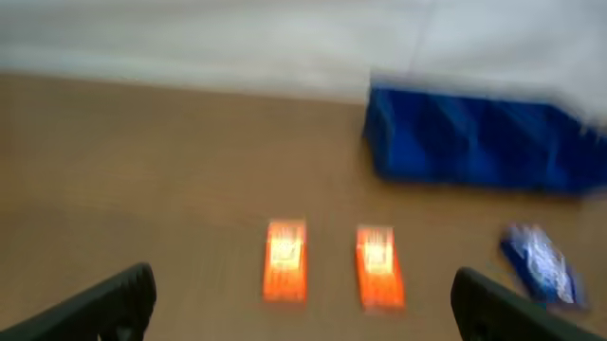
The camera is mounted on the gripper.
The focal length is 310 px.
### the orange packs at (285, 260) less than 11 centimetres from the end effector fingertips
No.

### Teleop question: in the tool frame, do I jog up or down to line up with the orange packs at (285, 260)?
Down.

